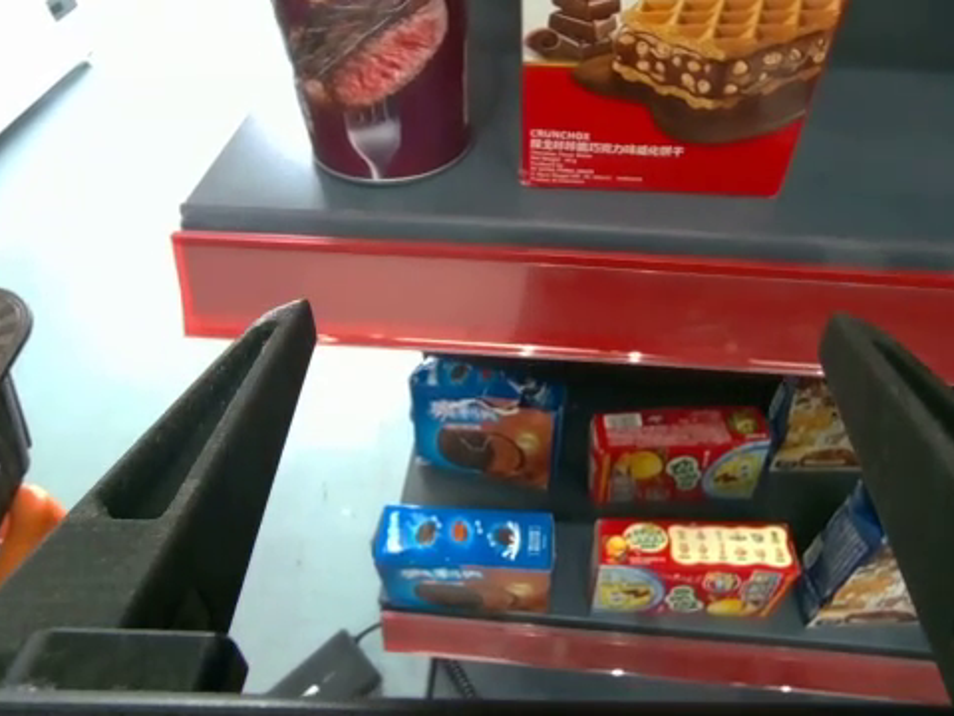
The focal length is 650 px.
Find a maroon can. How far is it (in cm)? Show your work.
Position in the image: (376, 48)
Opposite edges: (297, 91), (466, 91)
Size in the image = 466 − 297 = 169 px
Actual size ≈ 6.1 cm
Depth = focal length × actual size ÷ size in the image = 650 × 6.1 ÷ 169 = 23.5 cm
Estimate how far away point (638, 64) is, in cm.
20.9
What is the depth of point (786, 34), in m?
0.199
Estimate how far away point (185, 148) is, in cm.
175.8
